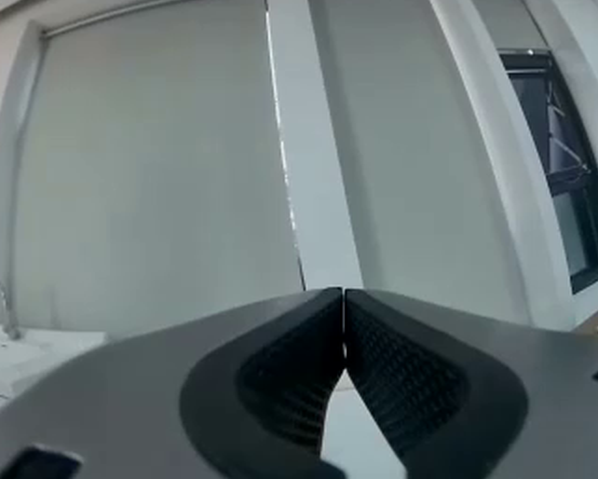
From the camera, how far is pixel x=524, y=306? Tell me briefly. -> Pixel x=524, y=306 has a depth from the camera of 1173 mm.
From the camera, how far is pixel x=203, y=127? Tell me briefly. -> Pixel x=203, y=127 has a depth from the camera of 1213 mm.
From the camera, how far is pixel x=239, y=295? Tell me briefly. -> Pixel x=239, y=295 has a depth from the camera of 1209 mm.
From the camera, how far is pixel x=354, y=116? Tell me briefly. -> Pixel x=354, y=116 has a depth from the camera of 1195 mm.
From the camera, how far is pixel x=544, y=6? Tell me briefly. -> Pixel x=544, y=6 has a depth from the camera of 992 mm.
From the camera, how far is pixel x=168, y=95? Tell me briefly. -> Pixel x=168, y=95 has a depth from the camera of 1222 mm.
